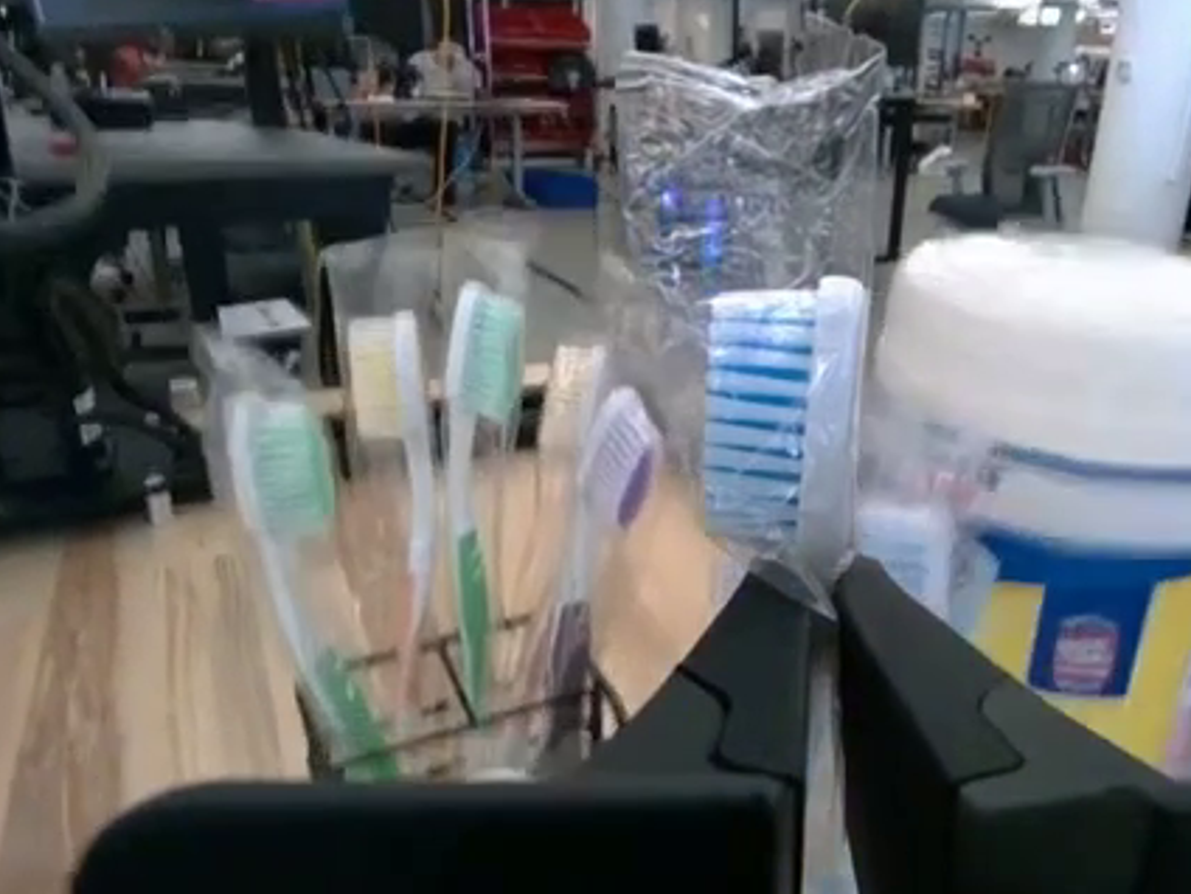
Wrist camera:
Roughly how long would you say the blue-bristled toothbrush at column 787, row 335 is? About 0.026 metres, I think.
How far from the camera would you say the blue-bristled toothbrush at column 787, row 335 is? Approximately 0.090 metres.
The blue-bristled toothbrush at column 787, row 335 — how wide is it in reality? My estimate is 0.015 metres.
